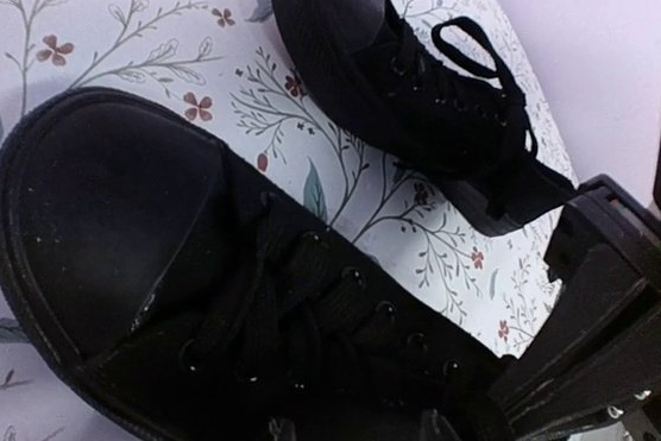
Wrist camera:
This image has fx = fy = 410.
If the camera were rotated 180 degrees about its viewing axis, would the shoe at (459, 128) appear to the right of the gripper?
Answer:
no
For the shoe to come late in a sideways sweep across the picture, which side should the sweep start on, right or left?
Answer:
left
